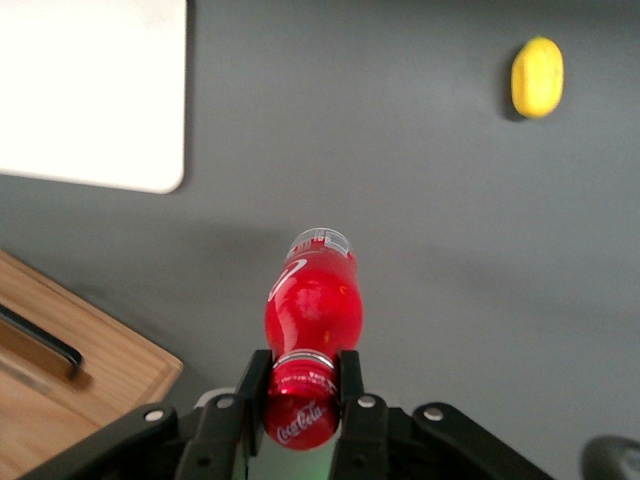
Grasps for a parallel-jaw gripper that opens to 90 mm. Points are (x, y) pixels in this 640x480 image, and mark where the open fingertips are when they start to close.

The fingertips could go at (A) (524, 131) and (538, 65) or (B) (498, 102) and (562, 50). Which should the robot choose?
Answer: B

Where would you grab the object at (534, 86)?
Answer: [[497, 83], [566, 78]]

